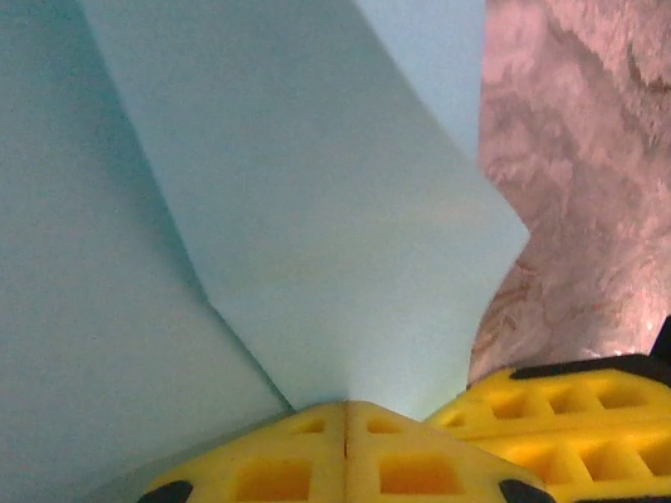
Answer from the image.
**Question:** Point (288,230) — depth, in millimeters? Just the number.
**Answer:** 76

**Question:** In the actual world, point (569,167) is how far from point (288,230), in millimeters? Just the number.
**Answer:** 88

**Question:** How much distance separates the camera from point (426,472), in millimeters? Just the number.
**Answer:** 72

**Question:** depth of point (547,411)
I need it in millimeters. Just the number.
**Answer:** 113

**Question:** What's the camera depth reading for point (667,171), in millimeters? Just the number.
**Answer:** 175

